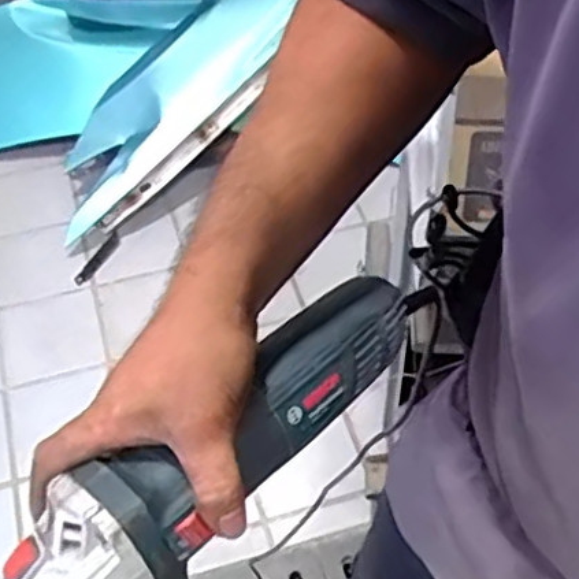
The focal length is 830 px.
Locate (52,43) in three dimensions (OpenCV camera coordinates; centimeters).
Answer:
(-58.7, -61.0, 207.9)

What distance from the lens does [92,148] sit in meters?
1.913

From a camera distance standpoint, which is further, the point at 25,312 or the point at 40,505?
the point at 25,312

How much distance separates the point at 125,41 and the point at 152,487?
1.960m

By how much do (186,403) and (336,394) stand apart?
3.94 inches

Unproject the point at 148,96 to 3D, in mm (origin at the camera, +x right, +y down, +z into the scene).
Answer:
(-317, -433, 1880)

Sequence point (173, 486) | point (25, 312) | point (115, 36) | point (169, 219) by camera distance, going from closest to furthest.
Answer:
point (173, 486), point (25, 312), point (169, 219), point (115, 36)

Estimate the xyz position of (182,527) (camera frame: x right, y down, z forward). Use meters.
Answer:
(-0.051, 0.113, 0.391)

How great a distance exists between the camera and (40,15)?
6.670ft

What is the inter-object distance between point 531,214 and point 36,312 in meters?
1.588

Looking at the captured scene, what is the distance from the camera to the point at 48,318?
1.783 meters

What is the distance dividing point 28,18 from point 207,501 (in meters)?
1.901

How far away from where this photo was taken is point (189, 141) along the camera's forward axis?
1.952 meters

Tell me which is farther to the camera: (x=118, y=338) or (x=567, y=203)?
(x=118, y=338)

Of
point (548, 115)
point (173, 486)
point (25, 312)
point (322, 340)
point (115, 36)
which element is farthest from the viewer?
point (115, 36)

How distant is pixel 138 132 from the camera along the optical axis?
1.867 meters

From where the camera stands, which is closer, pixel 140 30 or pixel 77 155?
pixel 77 155

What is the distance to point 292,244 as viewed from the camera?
425 mm

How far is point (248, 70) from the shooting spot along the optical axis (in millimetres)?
2065

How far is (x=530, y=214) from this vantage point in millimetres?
310

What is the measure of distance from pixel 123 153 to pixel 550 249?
161.7 cm

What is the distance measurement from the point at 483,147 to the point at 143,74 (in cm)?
120.2

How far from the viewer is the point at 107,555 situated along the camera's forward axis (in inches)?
14.76
